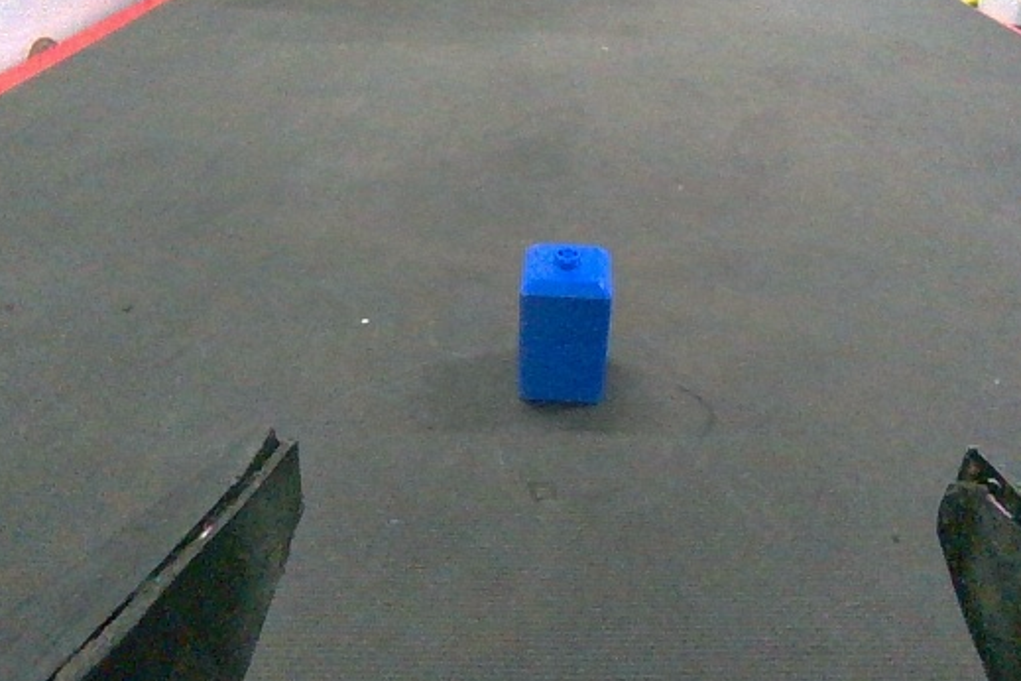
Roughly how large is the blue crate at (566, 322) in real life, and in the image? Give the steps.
Actual size ≈ 8.3 cm
Edge pixels: (566, 245), (566, 402)
Size in pixels = 402 − 245 = 157 px
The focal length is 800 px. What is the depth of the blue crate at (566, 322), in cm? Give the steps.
Depth = focal length × actual size / size in pixels = 800 × 8.3 / 157 = 42.3 cm
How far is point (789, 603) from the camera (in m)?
0.321
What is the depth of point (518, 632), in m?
0.305
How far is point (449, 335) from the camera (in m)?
0.462
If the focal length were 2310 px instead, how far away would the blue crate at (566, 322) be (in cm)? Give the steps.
Depth = focal length × actual size / size in pixels = 2310 × 8.3 / 157 = 122.1 cm
